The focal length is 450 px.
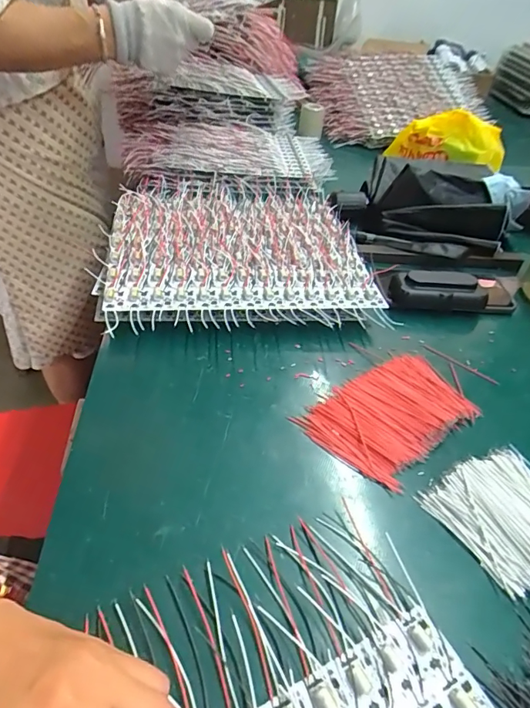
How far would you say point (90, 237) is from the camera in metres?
0.768

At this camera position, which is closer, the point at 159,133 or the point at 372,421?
the point at 372,421

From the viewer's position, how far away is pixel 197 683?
0.243m

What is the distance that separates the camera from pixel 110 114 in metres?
0.874

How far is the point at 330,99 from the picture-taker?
0.937m

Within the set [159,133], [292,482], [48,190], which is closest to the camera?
[292,482]

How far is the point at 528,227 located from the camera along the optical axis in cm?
64.4

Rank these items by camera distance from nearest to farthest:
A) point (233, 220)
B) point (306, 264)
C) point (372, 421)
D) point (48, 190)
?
point (372, 421) → point (306, 264) → point (233, 220) → point (48, 190)

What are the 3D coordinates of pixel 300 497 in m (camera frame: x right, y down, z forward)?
(0.026, 0.106, 0.331)

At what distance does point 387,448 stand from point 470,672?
6.00 inches

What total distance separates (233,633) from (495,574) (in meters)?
0.178

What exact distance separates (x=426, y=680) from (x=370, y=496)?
0.115 m

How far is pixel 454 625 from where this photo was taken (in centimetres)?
27.9

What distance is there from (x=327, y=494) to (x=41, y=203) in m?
0.632

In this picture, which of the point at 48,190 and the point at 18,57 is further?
the point at 48,190

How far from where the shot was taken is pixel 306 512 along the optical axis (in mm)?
323

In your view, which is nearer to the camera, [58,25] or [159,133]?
[58,25]

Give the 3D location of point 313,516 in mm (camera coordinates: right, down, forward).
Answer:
(35, 116, 321)

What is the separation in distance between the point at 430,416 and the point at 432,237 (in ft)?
1.007

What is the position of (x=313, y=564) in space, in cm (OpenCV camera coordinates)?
(3.2, 13.9, 29.6)

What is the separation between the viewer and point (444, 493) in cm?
33.7

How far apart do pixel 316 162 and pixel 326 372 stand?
45.5cm

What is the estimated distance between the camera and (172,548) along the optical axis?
29.2 centimetres
